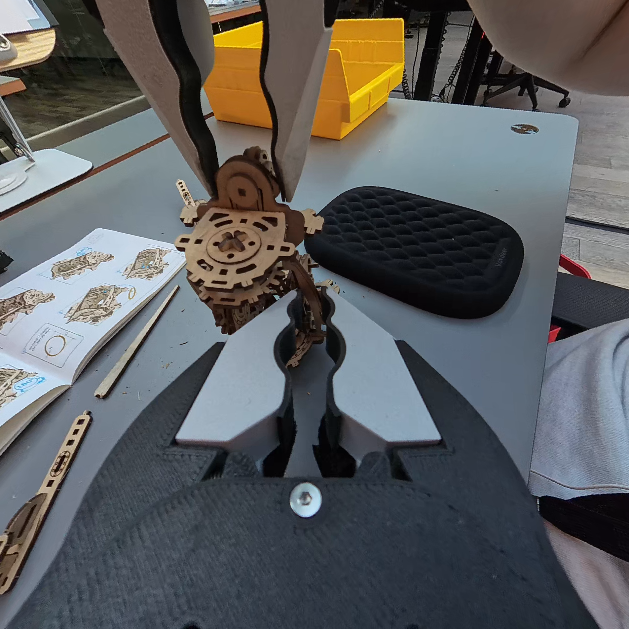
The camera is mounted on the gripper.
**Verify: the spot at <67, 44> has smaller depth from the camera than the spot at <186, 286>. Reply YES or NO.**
NO.

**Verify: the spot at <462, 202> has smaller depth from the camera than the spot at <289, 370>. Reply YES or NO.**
NO.

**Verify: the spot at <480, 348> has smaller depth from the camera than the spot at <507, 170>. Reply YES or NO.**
YES.

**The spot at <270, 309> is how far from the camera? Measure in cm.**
11.4 centimetres.

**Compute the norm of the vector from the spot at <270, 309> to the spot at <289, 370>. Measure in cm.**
8.3 centimetres.

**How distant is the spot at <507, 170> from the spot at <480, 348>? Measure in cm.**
26.8 centimetres.

